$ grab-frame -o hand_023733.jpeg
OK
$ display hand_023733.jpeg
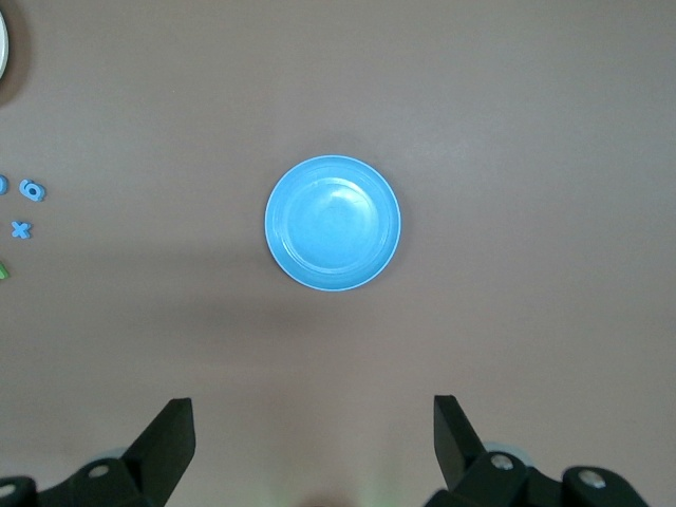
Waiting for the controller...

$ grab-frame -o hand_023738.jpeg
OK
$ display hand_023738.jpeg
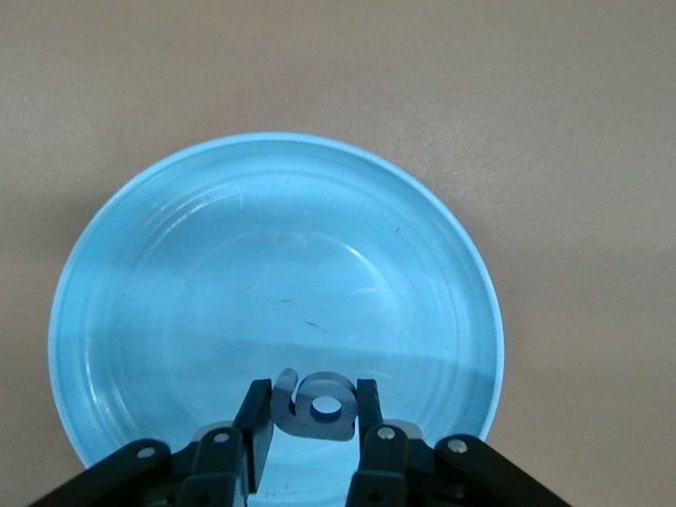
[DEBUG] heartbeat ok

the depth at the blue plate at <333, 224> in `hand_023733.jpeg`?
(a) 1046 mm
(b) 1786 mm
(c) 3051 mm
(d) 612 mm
d
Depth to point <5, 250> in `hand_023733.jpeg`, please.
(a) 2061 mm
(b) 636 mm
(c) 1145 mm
b
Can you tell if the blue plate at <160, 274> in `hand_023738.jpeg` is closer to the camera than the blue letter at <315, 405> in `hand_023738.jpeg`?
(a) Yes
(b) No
b
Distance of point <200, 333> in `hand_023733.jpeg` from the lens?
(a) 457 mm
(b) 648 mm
b
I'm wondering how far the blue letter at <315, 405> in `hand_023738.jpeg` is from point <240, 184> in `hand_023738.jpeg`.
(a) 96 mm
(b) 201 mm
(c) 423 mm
a
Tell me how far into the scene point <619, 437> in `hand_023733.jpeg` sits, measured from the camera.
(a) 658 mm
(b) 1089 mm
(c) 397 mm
a
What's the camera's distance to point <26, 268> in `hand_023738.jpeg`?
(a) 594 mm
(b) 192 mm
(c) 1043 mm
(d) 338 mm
b
